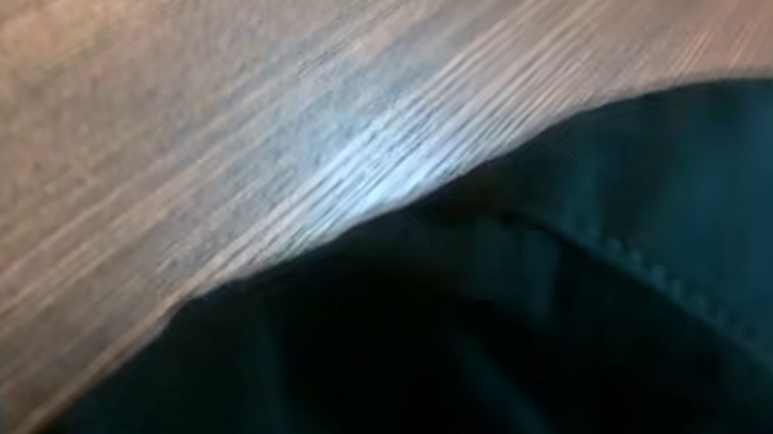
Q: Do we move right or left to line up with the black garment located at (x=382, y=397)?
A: Right.
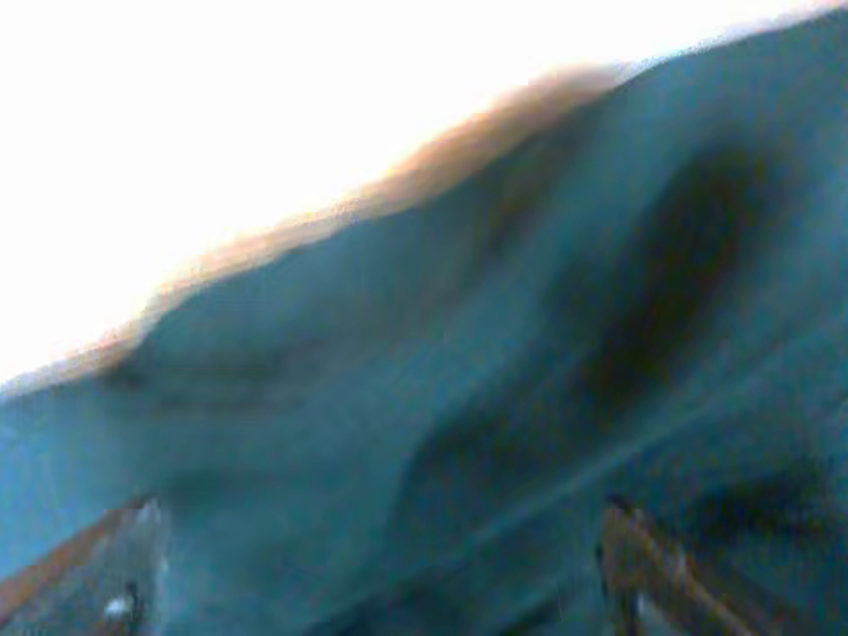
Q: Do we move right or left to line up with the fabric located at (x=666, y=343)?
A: Right.
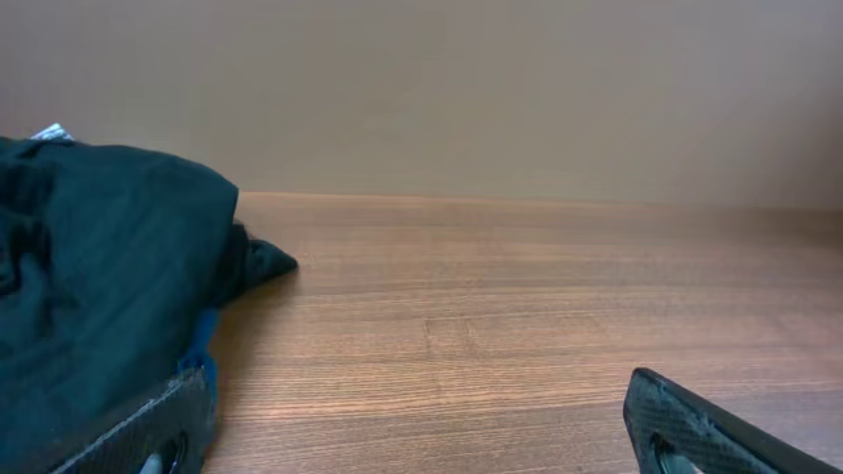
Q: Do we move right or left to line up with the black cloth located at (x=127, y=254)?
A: Left.
